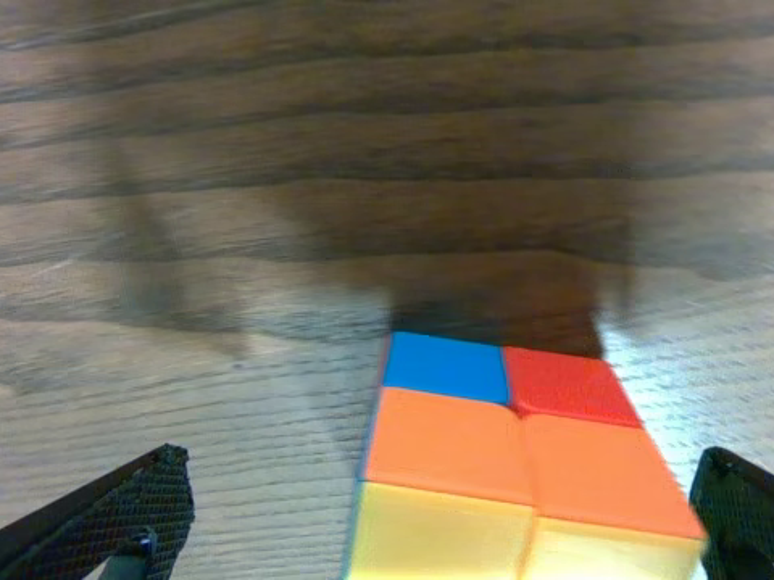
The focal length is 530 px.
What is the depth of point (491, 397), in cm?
9.4
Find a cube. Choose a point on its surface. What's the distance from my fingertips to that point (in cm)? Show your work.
Where the fingertips would meet: at (427, 476), depth ≈ 9.5 cm
Cube: at (431, 534), depth ≈ 7.2 cm
Forward = object depth - fingertip depth = 7.2 - 9.5 = -2.3 cm
Right of the fingertips ≈ 0.1 cm
Down from the fingertips ≈ 0.0 cm
Straight-line distance = sqrt(forward^2 + right^2 + down^2) = sqrt((-2.3)^2 + 0.1^2 + 0.0^2) = 2.3 cm
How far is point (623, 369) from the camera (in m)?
0.12
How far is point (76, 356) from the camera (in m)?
0.12
